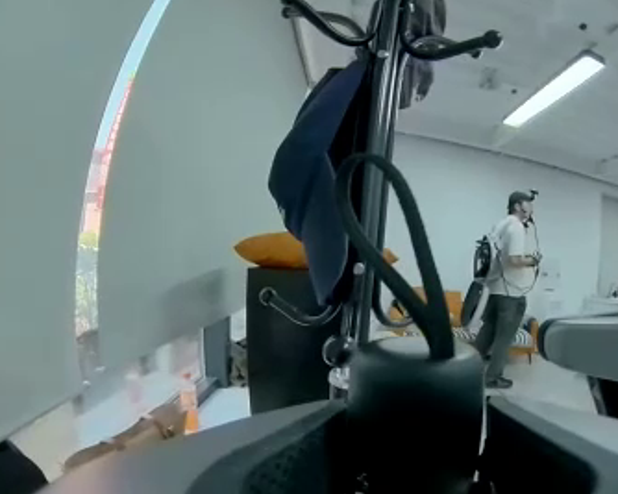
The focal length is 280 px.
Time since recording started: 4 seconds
What depth does the camera see the point at (432, 108) at? I need it in inches.
=> 105.6 inches.
From the viewpoint of this shot, is the point at (169, 169) under 80 inches away?
=> Yes.
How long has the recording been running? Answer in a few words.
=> 4 seconds
What's the distance to the navy garment at pixel (315, 172) from the camera position? I need it in inches.
=> 10.7 inches.
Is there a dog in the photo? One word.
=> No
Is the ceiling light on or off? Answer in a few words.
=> It is on.
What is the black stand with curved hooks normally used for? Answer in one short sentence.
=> It is used for hanging up coats, hats and bags.
